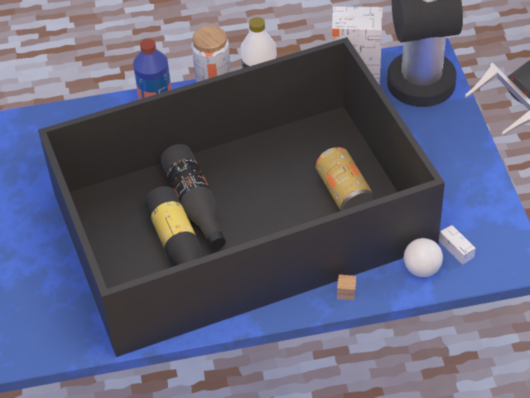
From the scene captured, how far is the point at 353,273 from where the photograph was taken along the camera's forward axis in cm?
214.9

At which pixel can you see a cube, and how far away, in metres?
[346,287], 2.101 metres

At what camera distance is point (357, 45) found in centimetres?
235.5

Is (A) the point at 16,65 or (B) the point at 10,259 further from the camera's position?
(A) the point at 16,65

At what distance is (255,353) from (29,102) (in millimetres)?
1102

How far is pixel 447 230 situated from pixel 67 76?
5.741 feet

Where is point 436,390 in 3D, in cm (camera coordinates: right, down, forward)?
(39.8, 44.4, 286.2)

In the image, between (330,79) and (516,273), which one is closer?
(516,273)

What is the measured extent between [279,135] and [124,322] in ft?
1.838

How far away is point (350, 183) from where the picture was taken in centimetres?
220.4

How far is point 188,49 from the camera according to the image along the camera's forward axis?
3.673 meters

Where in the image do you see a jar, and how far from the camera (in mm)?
[210, 52], 2366 mm

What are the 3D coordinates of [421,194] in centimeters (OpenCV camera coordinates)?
(26.3, -0.8, 206.1)

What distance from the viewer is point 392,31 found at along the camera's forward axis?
368.7 centimetres

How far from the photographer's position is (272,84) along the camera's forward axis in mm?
2307

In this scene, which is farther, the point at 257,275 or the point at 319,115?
the point at 319,115

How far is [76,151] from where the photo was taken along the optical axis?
224.0 cm

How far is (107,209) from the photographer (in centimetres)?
227.5

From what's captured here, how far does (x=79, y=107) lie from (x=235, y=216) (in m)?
0.436
